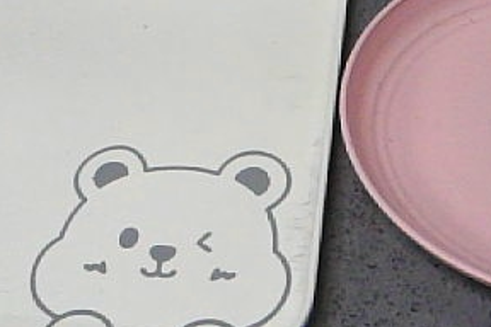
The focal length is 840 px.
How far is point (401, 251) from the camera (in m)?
0.361
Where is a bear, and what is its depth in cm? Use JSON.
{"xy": [166, 252], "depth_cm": 37.4}
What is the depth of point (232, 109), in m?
0.421
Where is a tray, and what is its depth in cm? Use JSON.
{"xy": [82, 116], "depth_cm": 43.3}
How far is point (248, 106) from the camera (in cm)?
42.1
